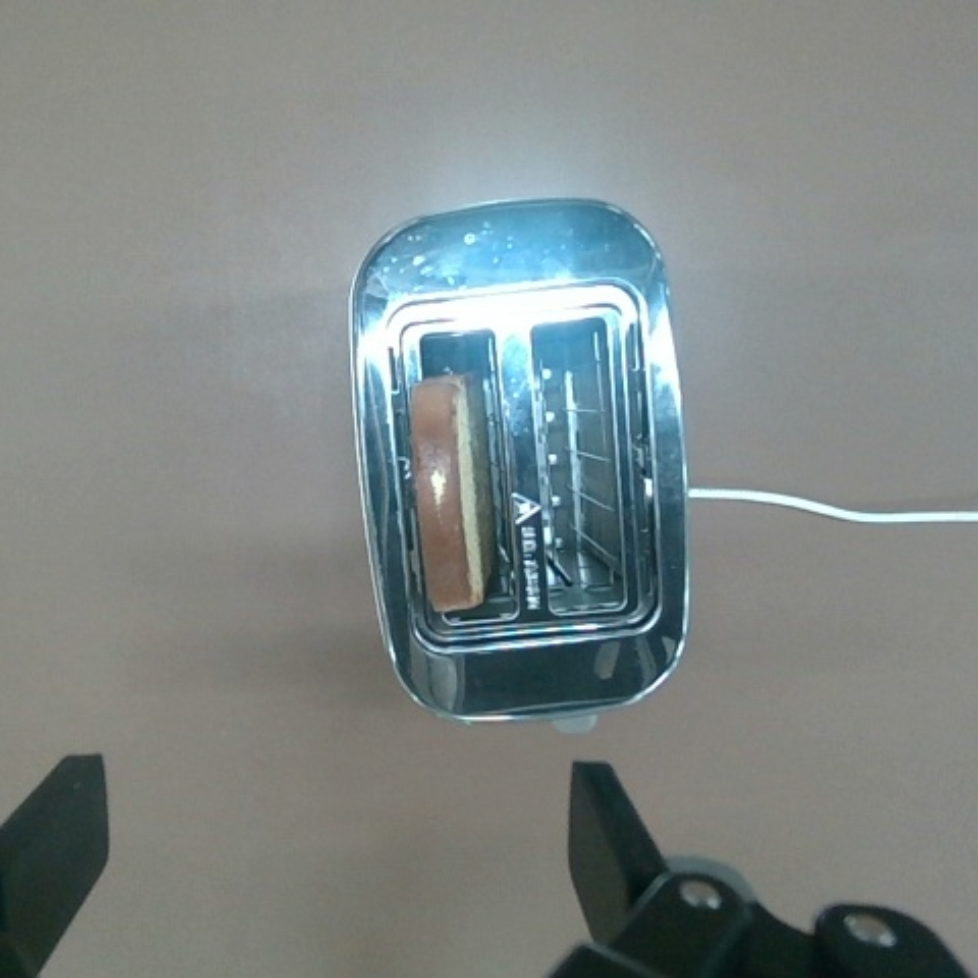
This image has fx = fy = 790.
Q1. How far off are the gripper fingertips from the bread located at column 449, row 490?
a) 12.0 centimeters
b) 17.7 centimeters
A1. b) 17.7 centimeters

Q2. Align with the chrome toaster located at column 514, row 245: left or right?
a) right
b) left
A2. a) right

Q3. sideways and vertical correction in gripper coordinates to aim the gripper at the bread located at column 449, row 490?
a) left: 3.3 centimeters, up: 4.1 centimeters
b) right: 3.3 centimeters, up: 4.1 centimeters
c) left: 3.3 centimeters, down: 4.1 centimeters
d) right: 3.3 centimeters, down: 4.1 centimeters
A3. b) right: 3.3 centimeters, up: 4.1 centimeters

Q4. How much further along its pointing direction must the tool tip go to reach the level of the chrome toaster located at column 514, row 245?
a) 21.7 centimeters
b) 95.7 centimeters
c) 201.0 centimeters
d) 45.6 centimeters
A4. a) 21.7 centimeters

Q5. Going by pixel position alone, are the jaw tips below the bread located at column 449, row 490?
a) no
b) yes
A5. b) yes

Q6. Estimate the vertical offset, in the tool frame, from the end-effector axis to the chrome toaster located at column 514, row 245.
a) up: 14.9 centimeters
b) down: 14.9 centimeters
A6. a) up: 14.9 centimeters

